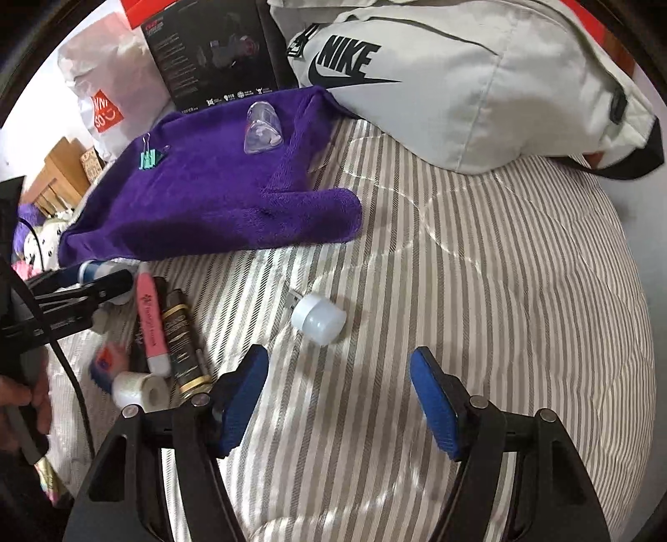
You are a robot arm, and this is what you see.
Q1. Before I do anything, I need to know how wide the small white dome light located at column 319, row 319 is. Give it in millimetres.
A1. 27 millimetres or so.

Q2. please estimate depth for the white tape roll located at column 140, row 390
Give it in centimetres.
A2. It's roughly 10.5 centimetres from the lens.

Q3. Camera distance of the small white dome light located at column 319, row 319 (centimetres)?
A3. Estimated at 12.7 centimetres.

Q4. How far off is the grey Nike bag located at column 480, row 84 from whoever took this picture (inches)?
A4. Roughly 4.3 inches from the viewpoint.

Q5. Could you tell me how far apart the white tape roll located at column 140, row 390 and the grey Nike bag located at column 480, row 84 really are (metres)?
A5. roughly 0.280 metres

